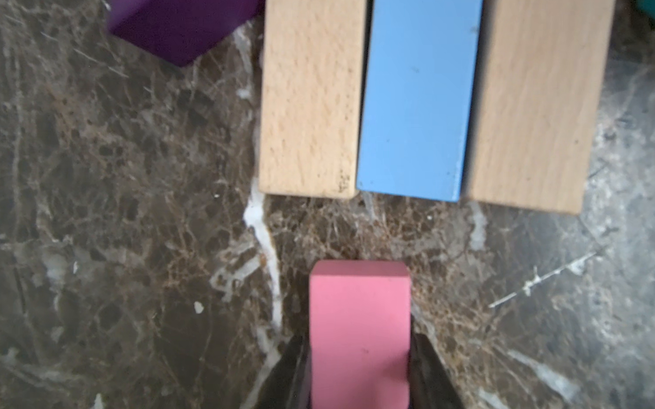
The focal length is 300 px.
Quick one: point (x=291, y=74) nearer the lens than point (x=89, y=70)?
yes
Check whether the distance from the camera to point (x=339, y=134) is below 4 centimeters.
no
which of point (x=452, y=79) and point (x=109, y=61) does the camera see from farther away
point (x=109, y=61)
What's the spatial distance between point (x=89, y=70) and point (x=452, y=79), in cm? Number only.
12.9
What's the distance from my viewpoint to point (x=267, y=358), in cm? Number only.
11.1
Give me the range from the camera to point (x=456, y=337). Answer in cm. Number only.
9.5
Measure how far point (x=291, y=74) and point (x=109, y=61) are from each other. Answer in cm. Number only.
7.6
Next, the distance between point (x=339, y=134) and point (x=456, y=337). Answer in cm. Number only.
7.2
